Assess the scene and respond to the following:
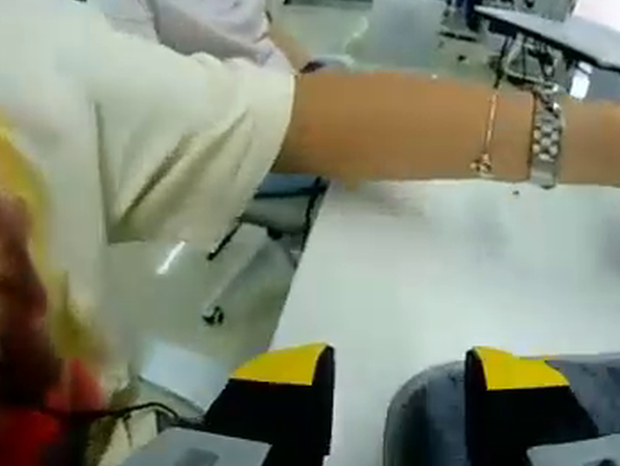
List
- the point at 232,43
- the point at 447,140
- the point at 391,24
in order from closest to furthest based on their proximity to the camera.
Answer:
the point at 447,140, the point at 232,43, the point at 391,24

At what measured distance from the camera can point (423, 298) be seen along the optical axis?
20.7 centimetres

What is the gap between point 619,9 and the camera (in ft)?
1.416

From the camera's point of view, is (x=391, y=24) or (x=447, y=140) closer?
(x=447, y=140)

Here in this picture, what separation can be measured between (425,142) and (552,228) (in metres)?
0.134

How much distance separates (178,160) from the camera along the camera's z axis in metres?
0.221

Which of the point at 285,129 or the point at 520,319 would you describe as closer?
the point at 520,319

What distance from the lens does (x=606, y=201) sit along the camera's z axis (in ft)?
0.930

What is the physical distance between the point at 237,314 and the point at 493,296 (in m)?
0.968

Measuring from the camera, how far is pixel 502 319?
0.191m

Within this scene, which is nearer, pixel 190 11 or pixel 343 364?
pixel 343 364

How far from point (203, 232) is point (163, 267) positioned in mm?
1054

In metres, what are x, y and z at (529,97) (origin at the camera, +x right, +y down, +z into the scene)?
(0.133, -0.082, 0.193)

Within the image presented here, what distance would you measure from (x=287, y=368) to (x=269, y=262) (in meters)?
1.167

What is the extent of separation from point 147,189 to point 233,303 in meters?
0.941

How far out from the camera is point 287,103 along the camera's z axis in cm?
23.9

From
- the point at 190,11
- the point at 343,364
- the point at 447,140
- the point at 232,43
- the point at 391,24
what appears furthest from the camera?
the point at 391,24

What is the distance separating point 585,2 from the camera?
20.22 inches

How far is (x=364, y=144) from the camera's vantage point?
0.237 metres

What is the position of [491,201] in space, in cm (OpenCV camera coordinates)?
(14.8, -2.3, 28.4)

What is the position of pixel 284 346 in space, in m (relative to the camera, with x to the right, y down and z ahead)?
(-0.014, 0.057, 0.184)

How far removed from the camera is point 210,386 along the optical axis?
37.1 cm

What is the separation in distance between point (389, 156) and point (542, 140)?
0.097m
